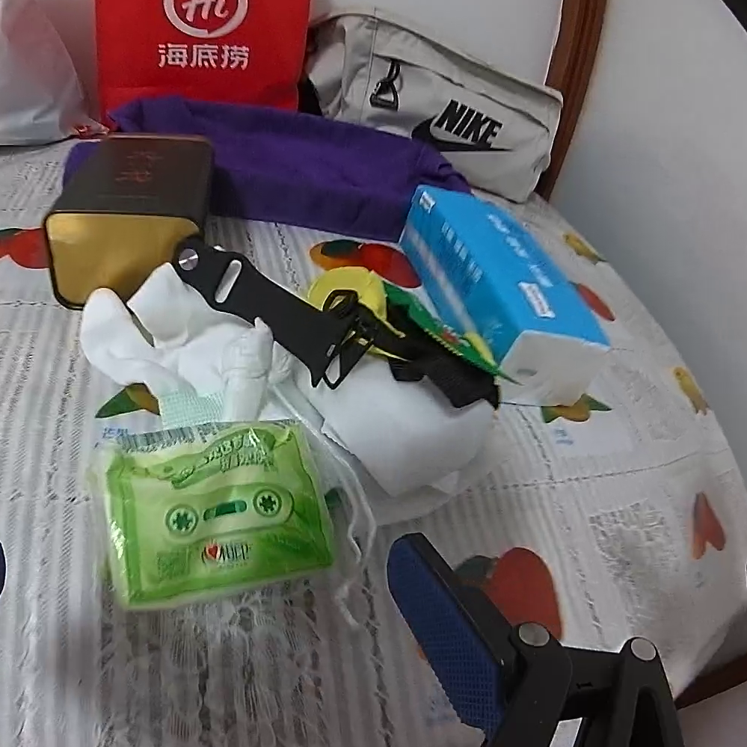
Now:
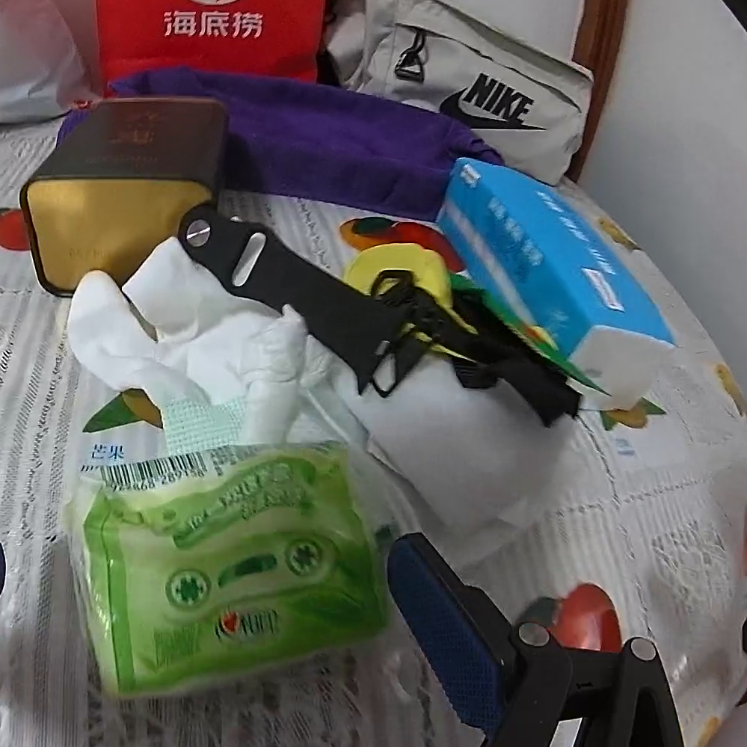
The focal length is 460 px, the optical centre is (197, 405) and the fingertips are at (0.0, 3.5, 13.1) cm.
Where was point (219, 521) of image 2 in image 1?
[204, 472]
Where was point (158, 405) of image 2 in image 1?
[156, 396]
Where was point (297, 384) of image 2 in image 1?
[265, 380]
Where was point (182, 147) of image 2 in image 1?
[176, 186]
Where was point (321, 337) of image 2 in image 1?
[284, 343]
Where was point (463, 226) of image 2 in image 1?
[420, 246]
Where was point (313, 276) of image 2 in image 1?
[278, 295]
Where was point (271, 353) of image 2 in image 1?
[245, 356]
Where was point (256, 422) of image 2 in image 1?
[233, 408]
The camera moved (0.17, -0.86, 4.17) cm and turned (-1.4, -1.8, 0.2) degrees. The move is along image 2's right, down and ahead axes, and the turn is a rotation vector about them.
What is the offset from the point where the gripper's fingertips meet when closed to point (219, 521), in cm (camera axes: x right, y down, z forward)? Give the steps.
Match in image 1: (204, 472)
Lens distortion: small
With the camera's turn undone = (204, 472) rotated by (1.4, 1.8, -0.2) degrees = (219, 461)
Disparity in y = 461 − 521 = -60 px
Pixels from centre = 461 − 405 = 56 px
Depth = (focal length × move down − pixels from centre × move ahead) / disparity = (460 × (-0.86) − 56 × 4.17) / (-60) = (-395.6 − 233.52) / (-60) = -629.12 / (-60) = 10.5 cm
Right of the camera = (x − centre x) × depth / focal length = (219 − 197) × 10.5 / 460 = 0.5 cm
Down from the camera = (y − centre y) × depth / focal length = (521 − 405) × 10.5 / 460 = 2.6 cm
From the fingertips = (right, down, depth) − fingertips = (0.5, 2.6, 10.5) − (0.0, 3.5, 13.1) = (0.5, -0.9, -2.6) cm
Between the fingers? maybe
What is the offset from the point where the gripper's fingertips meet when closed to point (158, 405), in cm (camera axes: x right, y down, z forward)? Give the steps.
Match in image 1: (156, 396)
Lens distortion: small
With the camera's turn undone = (156, 396) rotated by (1.4, 1.8, -0.2) degrees = (170, 385)
Disparity in y = 385 − 405 = -20 px
Pixels from centre = 385 − 405 = -20 px
Depth = (focal length × move down − pixels from centre × move ahead) / disparity = (460 × (-0.86) − (-20) × 4.17) / (-20) = (-395.6 − (-83.4)) / (-20) = -312.2 / (-20) = 15.6 cm
Right of the camera = (x − centre x) × depth / focal length = (158 − 197) × 15.6 / 460 = -1.3 cm
Down from the camera = (y − centre y) × depth / focal length = (405 − 405) × 15.6 / 460 = 0.0 cm
From the fingertips = (right, down, depth) − fingertips = (-1.3, 0.0, 15.6) − (0.0, 3.5, 13.1) = (-1.3, -3.5, 2.5) cm
Between the fingers? no
